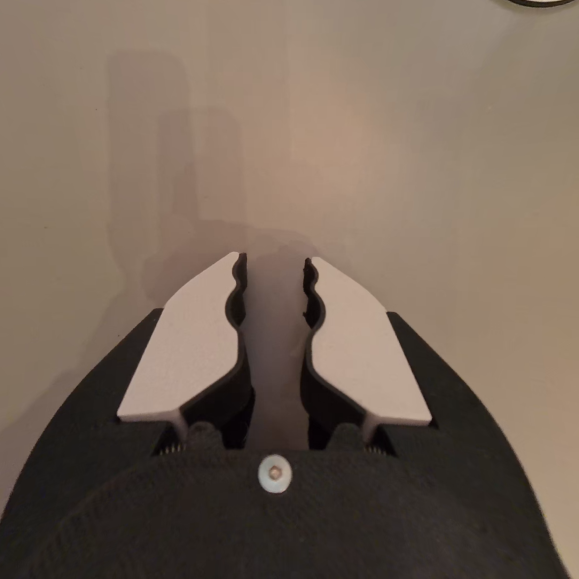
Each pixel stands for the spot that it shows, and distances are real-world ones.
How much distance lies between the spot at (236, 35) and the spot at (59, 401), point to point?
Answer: Best guess: 242 mm.
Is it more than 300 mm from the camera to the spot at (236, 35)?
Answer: no
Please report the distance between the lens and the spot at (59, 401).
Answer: It's roughly 150 mm from the lens.
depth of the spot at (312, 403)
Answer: Maybe 75 mm.
